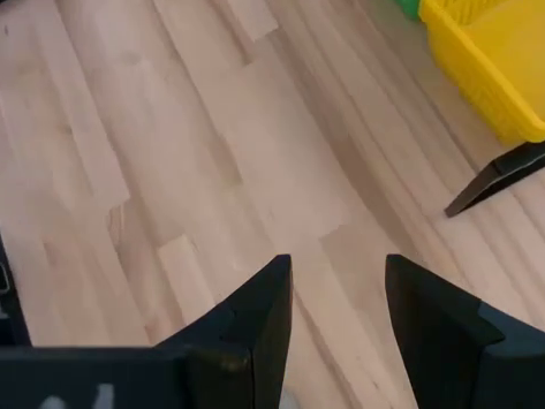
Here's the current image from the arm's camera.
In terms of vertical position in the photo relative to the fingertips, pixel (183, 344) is further down.
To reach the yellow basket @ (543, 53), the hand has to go right.
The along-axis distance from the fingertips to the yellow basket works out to 19.4 cm.
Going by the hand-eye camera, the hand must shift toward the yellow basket up.
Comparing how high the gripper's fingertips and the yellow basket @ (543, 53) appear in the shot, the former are lower.
